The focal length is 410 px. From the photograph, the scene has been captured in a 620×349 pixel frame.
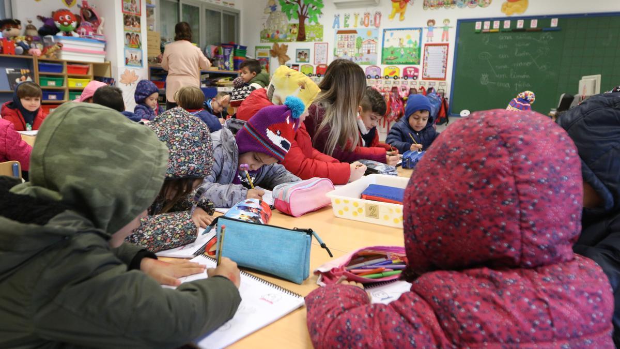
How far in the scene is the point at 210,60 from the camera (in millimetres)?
6473

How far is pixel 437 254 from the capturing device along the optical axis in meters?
0.70

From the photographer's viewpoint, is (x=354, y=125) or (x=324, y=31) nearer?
(x=354, y=125)

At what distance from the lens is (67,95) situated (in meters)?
4.83

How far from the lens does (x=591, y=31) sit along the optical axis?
4.73 m

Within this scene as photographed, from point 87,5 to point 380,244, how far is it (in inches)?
201

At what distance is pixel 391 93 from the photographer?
5852 millimetres

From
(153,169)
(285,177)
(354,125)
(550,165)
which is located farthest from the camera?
(354,125)

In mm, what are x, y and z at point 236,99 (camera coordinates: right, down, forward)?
(-827, -847, 4613)

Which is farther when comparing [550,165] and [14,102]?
[14,102]

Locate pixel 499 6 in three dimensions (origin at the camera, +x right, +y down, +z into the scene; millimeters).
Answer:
(2362, -2088, 5121)

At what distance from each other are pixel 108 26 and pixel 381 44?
3.59 metres

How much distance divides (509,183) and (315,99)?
6.43 ft

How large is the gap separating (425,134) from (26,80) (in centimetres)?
413

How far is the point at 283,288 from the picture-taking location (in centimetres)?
100

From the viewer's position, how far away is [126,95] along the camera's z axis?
5.14m

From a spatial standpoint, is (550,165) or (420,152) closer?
(550,165)

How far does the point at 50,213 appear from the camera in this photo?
2.05 feet

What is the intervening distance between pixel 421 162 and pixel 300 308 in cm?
43

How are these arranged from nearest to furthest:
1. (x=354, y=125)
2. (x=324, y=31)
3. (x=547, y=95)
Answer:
(x=354, y=125)
(x=547, y=95)
(x=324, y=31)

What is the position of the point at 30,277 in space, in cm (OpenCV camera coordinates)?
(-42, 15, 62)

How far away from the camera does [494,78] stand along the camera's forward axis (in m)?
5.32

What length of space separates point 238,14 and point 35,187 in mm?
6957
